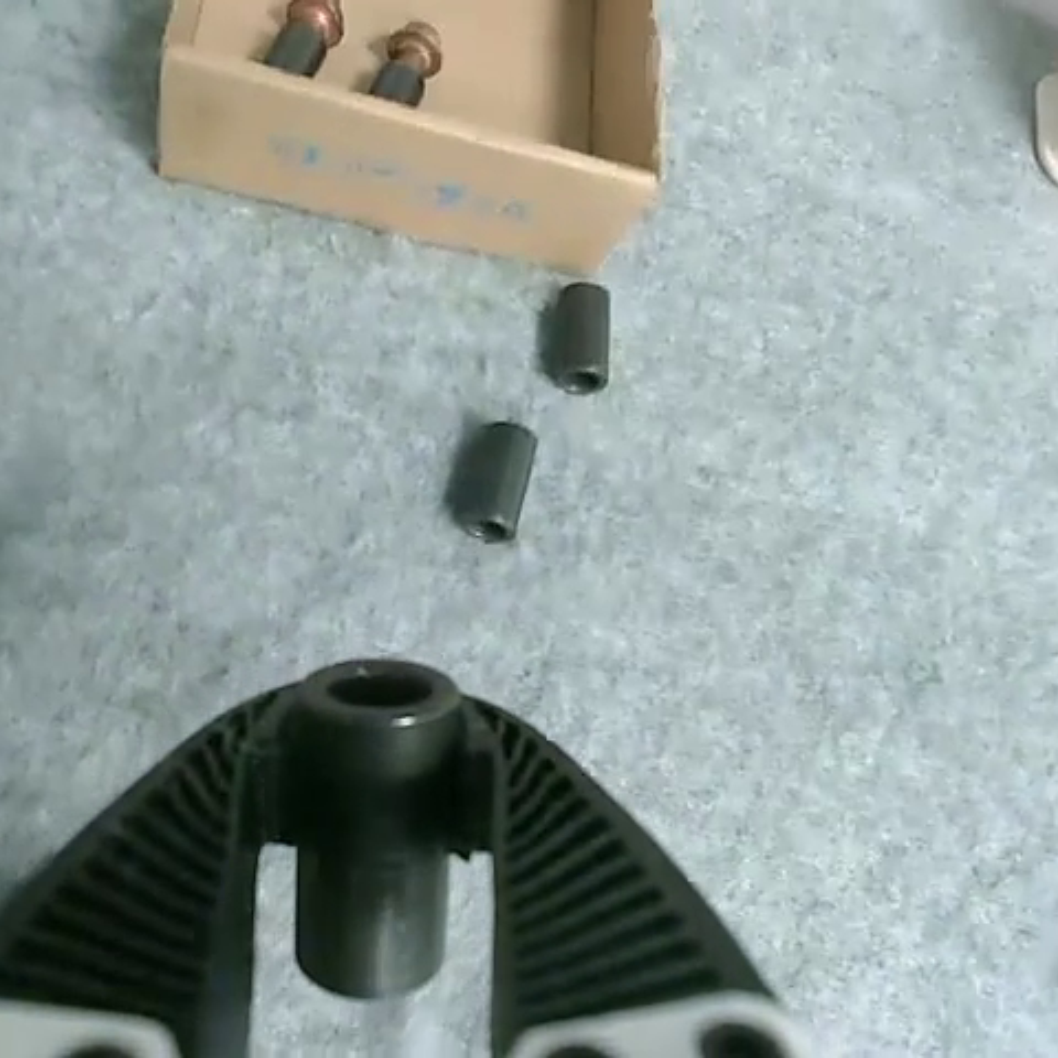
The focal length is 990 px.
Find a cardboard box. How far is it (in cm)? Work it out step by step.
Position in the image: (406, 188)
Edge pixels: (157, 137), (662, 137)
Size in pixels = 662 - 157 = 505 px
True size ≈ 15.7 cm
Distance from the camera = focal length * true size / size in pixels = 990 * 15.7 / 505 = 30.8 cm
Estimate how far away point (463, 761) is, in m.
0.11
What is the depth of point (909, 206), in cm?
40.7
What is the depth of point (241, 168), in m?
0.31
